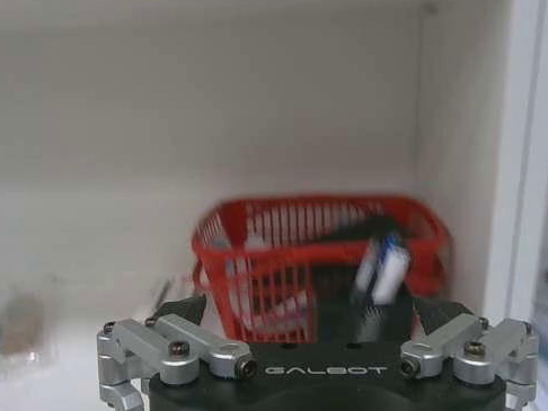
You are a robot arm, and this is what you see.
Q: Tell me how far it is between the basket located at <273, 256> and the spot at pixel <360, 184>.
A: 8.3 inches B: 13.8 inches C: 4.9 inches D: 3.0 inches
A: A: 8.3 inches
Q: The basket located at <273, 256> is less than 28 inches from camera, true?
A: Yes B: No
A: A: Yes
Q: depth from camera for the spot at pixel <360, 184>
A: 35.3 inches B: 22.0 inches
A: B: 22.0 inches
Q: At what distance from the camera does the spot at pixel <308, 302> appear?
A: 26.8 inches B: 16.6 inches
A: B: 16.6 inches
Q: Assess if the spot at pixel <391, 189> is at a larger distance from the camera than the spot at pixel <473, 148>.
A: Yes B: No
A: A: Yes
